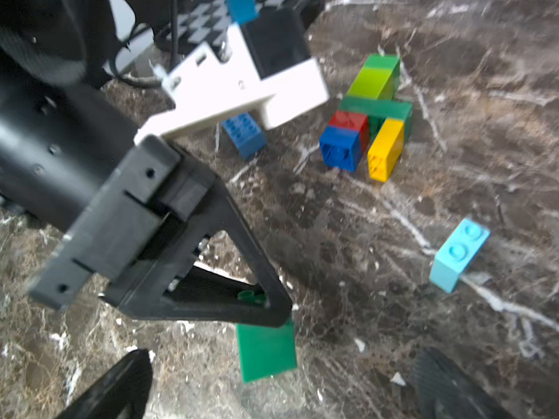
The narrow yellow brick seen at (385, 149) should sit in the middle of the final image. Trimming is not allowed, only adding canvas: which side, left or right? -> right
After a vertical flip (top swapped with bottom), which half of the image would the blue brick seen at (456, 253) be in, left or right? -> right
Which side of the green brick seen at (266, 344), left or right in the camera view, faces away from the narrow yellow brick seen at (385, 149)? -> left
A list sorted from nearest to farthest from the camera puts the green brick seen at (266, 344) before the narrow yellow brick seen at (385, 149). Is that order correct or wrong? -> correct
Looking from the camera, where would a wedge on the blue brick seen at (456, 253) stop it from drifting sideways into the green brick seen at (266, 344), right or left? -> left
